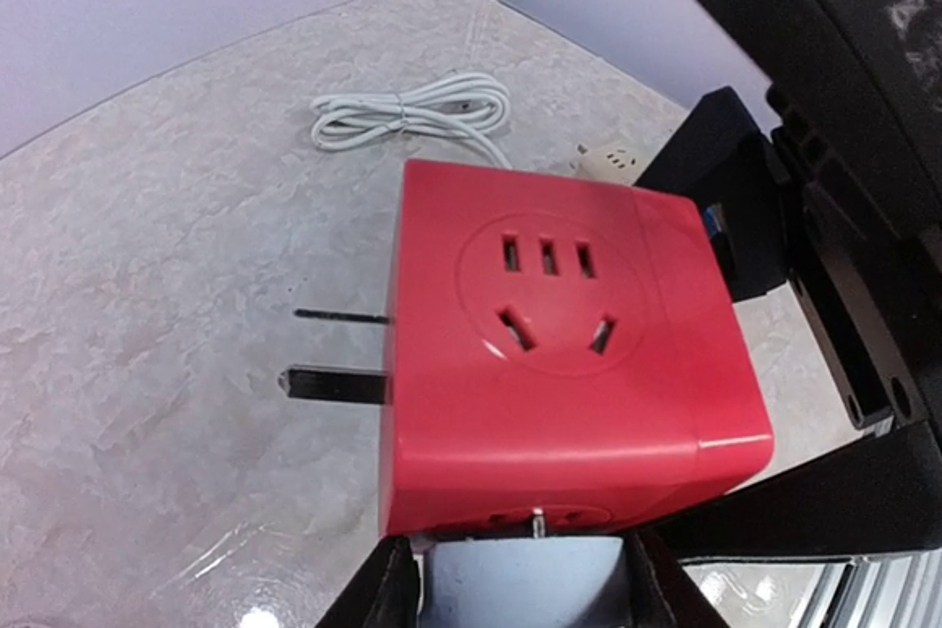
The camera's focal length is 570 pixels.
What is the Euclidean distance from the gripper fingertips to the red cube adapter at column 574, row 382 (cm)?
4.1 cm
